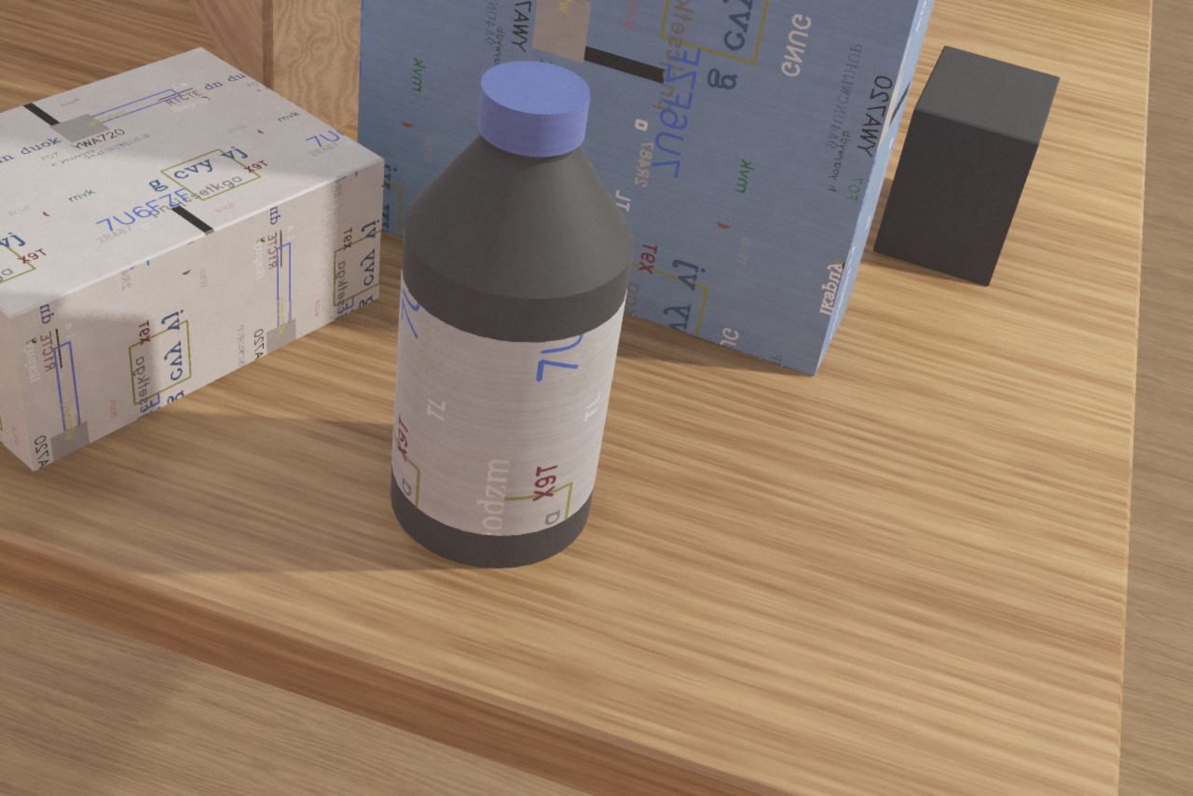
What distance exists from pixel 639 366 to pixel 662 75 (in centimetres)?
11.0

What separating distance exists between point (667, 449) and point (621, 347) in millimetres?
60

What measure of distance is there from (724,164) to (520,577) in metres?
0.170

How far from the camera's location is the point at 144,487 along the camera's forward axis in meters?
0.491

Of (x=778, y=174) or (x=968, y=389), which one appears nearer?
(x=778, y=174)

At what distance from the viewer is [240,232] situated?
507 millimetres

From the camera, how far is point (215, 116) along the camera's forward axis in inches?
21.71

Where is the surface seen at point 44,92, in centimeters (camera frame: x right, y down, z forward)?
(-24.7, -13.7, 67.2)

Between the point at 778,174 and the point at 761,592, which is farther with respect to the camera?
the point at 778,174

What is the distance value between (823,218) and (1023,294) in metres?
0.148

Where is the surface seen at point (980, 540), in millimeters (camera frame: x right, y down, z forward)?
(133, 49, 521)

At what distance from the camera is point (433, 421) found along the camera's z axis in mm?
451

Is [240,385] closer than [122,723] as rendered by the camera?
Yes

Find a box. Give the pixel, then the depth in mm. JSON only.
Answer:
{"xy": [965, 164], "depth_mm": 617}

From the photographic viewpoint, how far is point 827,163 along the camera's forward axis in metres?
0.527

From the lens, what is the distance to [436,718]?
17.89 inches

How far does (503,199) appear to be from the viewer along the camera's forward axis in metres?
0.412

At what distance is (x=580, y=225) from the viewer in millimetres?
418
